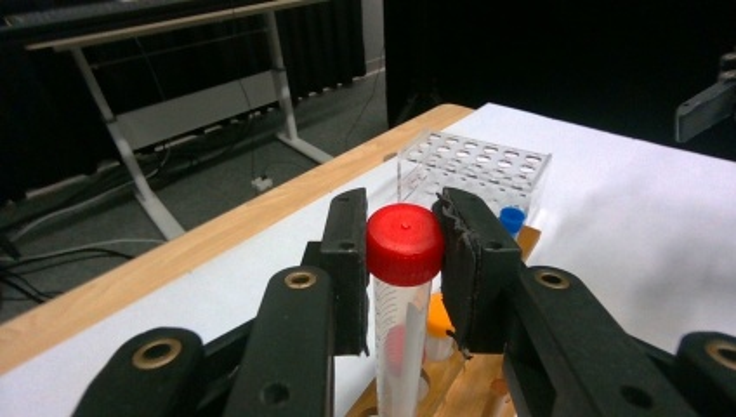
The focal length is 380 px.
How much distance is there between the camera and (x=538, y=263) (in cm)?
38.2

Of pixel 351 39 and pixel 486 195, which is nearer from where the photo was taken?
pixel 486 195

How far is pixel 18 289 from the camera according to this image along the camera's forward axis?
125.3 centimetres

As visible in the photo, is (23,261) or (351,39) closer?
(23,261)

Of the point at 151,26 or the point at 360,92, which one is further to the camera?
the point at 360,92

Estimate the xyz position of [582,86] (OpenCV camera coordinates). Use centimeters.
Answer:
(58.2, -32.9, 100.5)

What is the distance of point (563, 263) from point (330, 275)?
14.52 inches

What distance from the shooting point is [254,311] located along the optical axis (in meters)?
0.353

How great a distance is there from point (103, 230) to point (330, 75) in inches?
64.54

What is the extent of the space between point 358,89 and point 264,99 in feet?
3.165

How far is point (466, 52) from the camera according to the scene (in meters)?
1.369

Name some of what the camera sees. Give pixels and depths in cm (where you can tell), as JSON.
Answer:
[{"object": "clear plastic tube rack", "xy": [476, 169]}, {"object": "red-capped tube", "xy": [403, 244], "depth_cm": 9.4}]

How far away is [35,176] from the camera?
1.704 meters

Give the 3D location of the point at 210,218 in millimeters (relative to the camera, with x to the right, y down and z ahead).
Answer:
(-630, 41, 1521)

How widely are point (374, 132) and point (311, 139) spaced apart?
1.115ft

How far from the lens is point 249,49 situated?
6.711 ft

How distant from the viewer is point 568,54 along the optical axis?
1.016m

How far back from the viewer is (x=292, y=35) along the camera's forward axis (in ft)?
7.326
